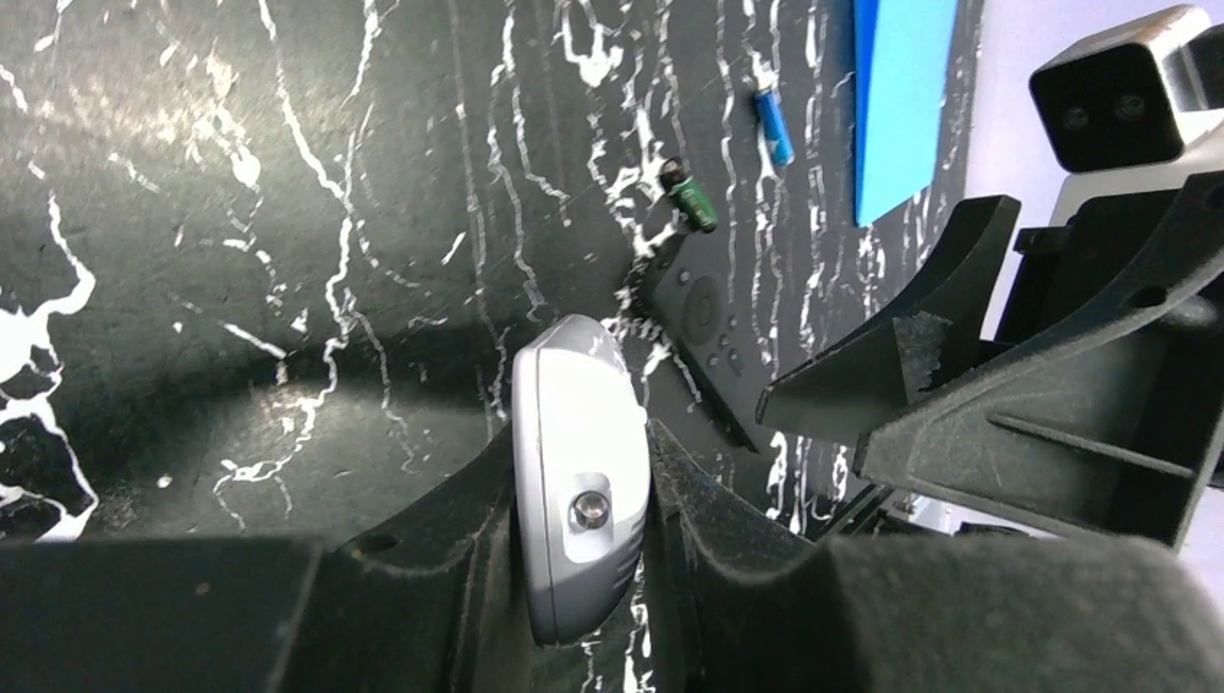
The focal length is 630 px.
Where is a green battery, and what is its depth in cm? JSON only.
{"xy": [682, 188], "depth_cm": 28.0}
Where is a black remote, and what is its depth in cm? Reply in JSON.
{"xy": [682, 302], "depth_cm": 28.1}
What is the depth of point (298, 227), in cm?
17.0
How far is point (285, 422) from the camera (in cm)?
17.6
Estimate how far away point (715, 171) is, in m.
0.307
